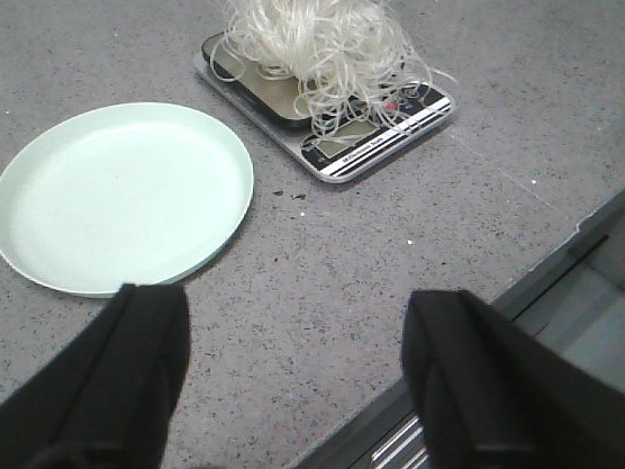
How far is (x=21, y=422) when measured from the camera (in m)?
0.073

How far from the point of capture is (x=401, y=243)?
394 mm

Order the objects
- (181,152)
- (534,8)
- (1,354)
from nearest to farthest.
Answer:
(1,354) → (181,152) → (534,8)

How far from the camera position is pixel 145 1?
1.944ft

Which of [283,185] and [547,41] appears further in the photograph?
[547,41]

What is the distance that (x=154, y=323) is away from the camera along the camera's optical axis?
97 millimetres

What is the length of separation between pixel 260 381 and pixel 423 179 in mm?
203

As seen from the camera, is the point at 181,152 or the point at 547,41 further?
the point at 547,41

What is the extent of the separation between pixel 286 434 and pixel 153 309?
0.764ft

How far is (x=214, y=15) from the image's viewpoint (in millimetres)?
578

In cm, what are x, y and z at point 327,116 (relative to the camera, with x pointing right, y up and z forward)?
(1.2, 9.5, 43.8)

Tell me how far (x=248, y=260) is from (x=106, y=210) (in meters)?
0.113

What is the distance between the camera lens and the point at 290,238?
393 millimetres

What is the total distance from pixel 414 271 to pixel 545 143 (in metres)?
0.180

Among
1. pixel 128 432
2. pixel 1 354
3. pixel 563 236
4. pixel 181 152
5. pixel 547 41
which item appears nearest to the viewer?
pixel 128 432

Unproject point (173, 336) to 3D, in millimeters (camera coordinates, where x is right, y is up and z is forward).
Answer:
(-25, -18, 101)

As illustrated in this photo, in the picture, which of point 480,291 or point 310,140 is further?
point 310,140

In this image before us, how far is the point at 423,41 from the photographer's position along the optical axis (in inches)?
21.79

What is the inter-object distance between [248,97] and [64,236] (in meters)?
0.177

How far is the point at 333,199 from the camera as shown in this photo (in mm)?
417

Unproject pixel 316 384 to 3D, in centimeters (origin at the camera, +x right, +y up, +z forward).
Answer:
(0.2, -8.7, 32.9)

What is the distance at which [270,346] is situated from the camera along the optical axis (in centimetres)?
34.3
